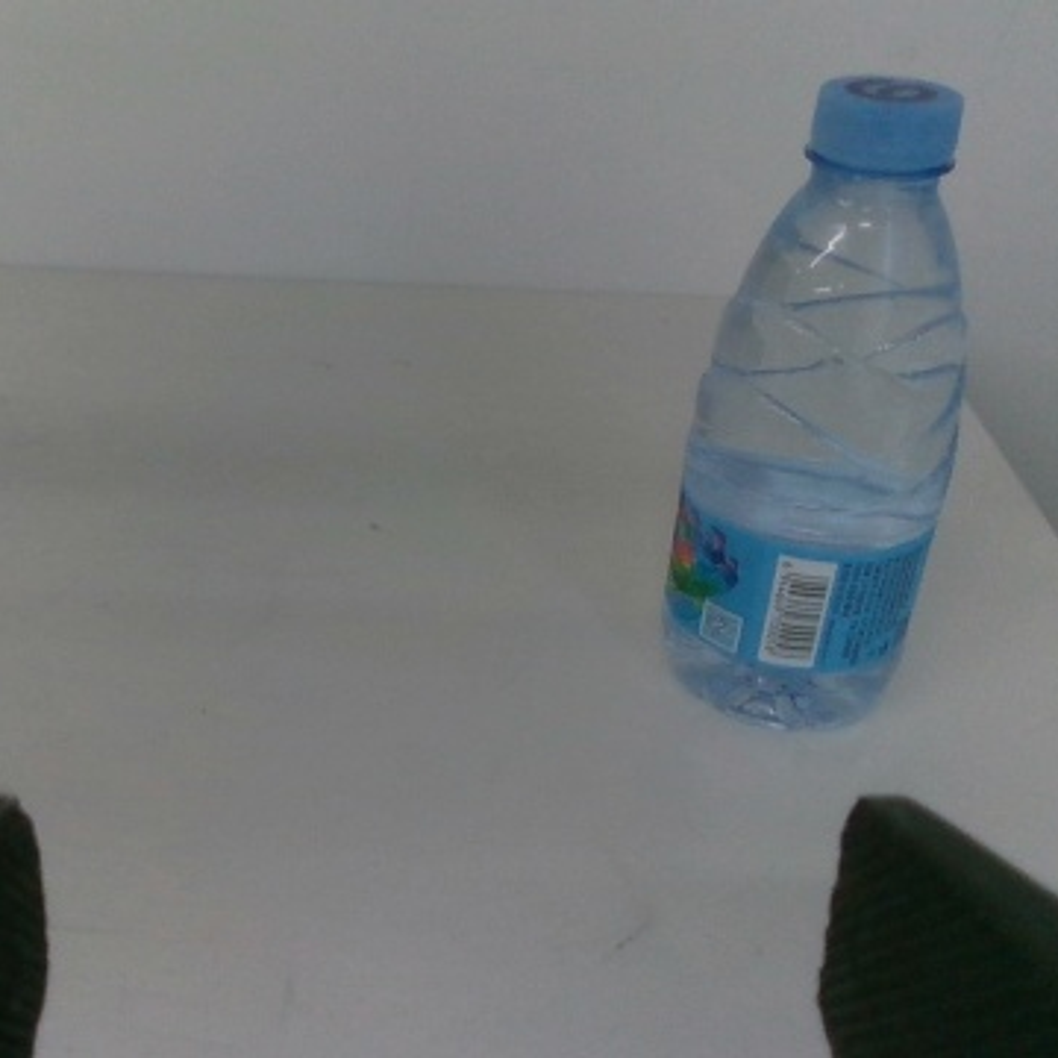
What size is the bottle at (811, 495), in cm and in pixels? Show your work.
True size ≈ 16.5 cm
Endpoints: (768, 725), (891, 79)
Apparent size = sqrt((891 - 768)^2 + (725 - 79)^2) = 658 px
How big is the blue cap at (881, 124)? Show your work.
True size ≈ 3.0 cm
Endpoints: (816, 115), (956, 135)
Apparent size = sqrt((956 - 816)^2 + (135 - 115)^2) = 141 px
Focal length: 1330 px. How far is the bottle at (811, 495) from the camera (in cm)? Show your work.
Depth = focal length * true size / apparent size = 1330 * 16.5 / 658 = 33.4 cm
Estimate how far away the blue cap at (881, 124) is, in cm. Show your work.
Depth = focal length * true size / apparent size = 1330 * 3.0 / 141 = 28.3 cm
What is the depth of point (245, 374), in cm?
54.5
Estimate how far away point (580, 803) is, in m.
0.341
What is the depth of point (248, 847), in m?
0.326
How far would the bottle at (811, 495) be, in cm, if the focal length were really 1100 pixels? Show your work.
Depth = focal length * true size / apparent size = 1100 * 16.5 / 658 = 27.6 cm
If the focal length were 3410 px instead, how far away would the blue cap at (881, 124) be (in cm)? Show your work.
Depth = focal length * true size / apparent size = 3410 * 3.0 / 141 = 72.6 cm
